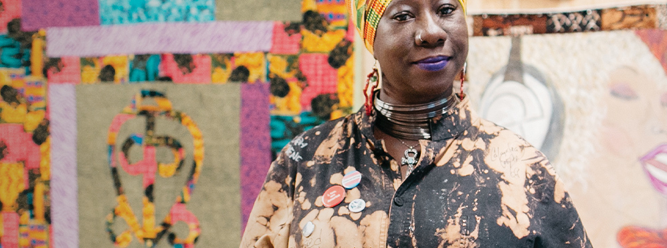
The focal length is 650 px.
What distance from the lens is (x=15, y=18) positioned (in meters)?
2.36

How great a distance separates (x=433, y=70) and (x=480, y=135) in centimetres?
16

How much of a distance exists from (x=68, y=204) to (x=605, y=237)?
1727 mm

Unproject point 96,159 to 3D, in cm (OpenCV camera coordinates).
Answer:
(-76, 12, 224)

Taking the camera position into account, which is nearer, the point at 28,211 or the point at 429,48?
the point at 429,48

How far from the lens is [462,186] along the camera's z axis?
1056mm

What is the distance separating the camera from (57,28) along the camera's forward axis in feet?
7.53

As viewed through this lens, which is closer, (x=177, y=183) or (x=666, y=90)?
(x=666, y=90)

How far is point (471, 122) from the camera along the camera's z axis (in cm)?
114

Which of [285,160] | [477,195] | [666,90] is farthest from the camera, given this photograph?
[666,90]

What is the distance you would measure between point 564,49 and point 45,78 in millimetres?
1688

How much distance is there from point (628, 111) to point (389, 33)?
0.98m

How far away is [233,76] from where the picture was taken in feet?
6.85

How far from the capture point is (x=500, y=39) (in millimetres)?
1855

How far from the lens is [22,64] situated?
2.35m

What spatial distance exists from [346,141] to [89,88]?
134 centimetres

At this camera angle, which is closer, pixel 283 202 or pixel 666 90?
pixel 283 202

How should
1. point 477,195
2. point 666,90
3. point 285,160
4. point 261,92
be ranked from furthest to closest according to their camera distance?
point 261,92 > point 666,90 > point 285,160 > point 477,195

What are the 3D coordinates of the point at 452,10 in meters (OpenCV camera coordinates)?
(0.20, -0.19, 1.09)

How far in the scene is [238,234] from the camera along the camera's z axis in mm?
2069

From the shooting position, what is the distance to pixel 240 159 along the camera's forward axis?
2.07m

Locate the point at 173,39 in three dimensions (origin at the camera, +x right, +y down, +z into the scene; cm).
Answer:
(-49, -26, 215)

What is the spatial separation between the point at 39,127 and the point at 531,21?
5.41 ft
